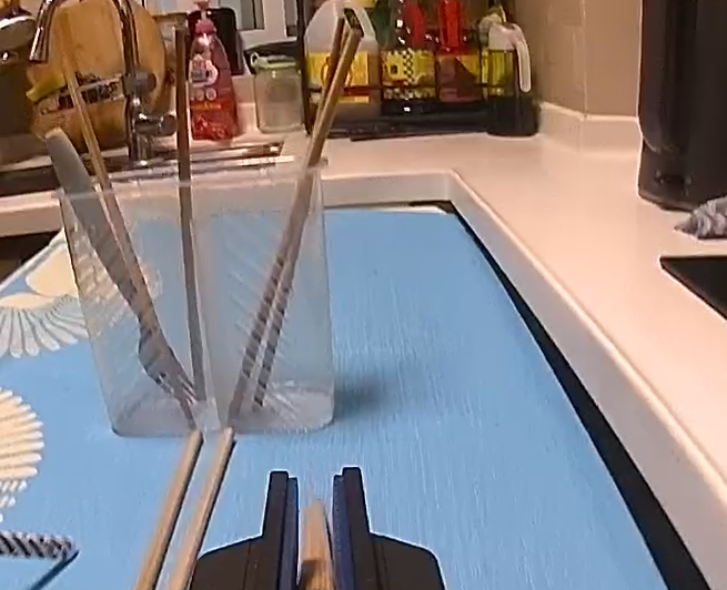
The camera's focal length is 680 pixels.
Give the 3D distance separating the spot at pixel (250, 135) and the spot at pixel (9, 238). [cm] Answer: approx 59 cm
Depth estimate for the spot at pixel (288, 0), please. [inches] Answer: Approximately 54 in.
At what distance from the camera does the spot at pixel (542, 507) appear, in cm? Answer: Depth: 32 cm.
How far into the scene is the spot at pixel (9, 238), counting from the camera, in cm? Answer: 85 cm from the camera.
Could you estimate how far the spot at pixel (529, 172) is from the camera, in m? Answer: It's roughly 0.83 m from the lens.
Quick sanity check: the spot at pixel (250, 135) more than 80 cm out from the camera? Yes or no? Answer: Yes
